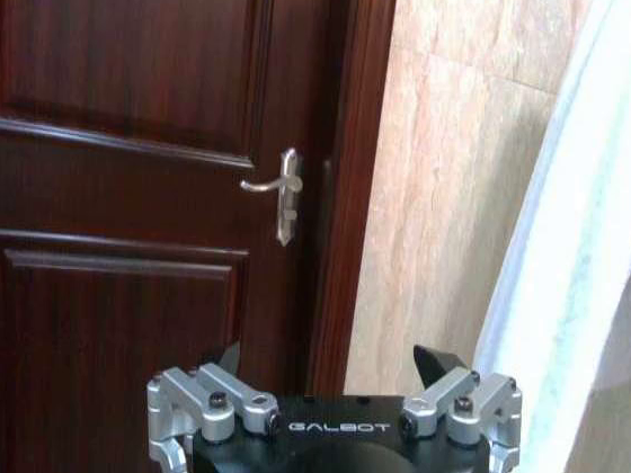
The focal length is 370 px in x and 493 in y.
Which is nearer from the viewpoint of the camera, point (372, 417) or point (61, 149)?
point (372, 417)

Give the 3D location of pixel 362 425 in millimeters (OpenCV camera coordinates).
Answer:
(19, 57, 147)

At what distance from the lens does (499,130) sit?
2.579 feet

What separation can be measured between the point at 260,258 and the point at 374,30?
0.398 metres

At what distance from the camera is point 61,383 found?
710mm

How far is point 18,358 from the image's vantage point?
0.681m

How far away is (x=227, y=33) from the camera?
26.57 inches

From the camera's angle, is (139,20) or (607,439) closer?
(139,20)

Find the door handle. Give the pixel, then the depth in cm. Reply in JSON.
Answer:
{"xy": [280, 188], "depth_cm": 75.5}

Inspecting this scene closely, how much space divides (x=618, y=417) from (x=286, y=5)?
4.212ft

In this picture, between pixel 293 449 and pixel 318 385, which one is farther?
pixel 318 385

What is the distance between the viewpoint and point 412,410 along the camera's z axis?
0.467 ft

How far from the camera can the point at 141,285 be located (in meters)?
0.717

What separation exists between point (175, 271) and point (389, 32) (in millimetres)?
535

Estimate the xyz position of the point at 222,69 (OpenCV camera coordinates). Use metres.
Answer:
(-0.175, -0.236, 0.684)

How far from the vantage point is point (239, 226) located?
29.37 inches

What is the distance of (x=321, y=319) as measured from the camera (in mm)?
738

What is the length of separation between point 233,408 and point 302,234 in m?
0.632
